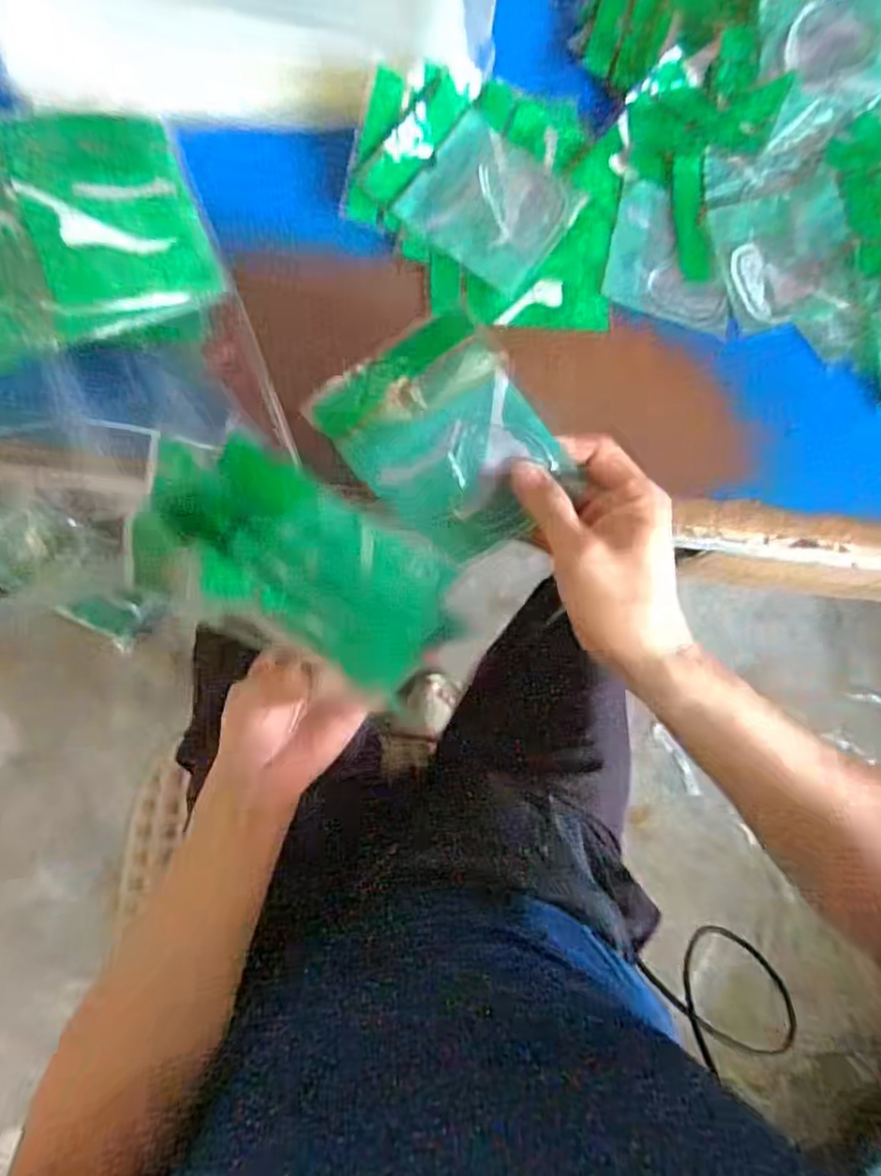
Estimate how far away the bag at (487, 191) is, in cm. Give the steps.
Edges: (426, 164), (548, 256)
Real size ≈ 11.1 cm
Size in pixels = √((548 - 426)² + (256 - 164)²) = 153 px
Focal length ≈ 620 px
Depth = focal length · real size / size in pixels = 620 · 11.1 / 153 = 45.0 cm
